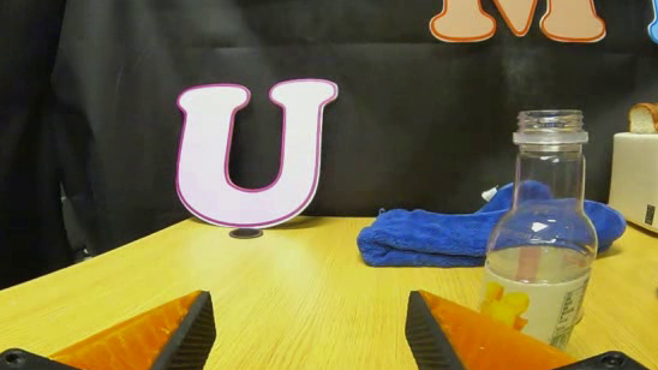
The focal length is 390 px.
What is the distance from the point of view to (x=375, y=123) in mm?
613

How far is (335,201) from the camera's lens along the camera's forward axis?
2.148 feet

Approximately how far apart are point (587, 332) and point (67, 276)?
18.89 inches

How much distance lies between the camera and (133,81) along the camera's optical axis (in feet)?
1.920

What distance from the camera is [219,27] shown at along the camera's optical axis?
587 mm

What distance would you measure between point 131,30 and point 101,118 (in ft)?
0.615

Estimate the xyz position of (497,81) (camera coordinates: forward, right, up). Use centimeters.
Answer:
(58.0, 28.6, 18.8)

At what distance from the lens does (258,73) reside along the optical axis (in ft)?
2.001

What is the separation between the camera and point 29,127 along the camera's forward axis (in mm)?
534

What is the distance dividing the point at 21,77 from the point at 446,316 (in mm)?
738

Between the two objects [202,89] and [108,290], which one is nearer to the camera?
[108,290]

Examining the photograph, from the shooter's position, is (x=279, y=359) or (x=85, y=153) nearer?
(x=279, y=359)

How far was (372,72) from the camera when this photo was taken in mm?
592

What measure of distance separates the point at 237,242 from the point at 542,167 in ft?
1.411

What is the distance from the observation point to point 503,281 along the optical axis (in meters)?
0.175

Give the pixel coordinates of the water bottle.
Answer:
(539,248)

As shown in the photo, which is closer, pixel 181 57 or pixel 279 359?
pixel 279 359

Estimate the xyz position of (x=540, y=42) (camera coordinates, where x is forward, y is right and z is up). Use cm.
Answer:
(54.9, 37.1, 26.3)
